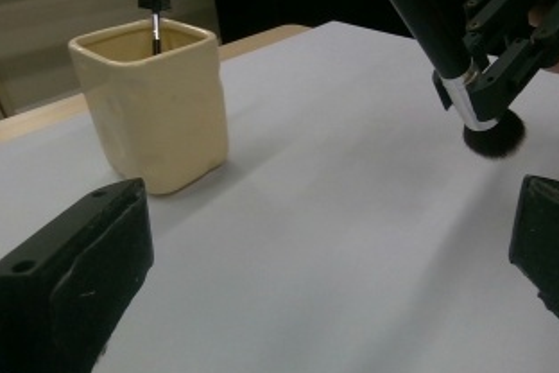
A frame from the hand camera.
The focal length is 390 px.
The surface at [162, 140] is 5.3 cm above the table.
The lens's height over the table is 19.5 cm.
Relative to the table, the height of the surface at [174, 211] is 0.0 cm.
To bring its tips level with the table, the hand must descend 12.2 cm.
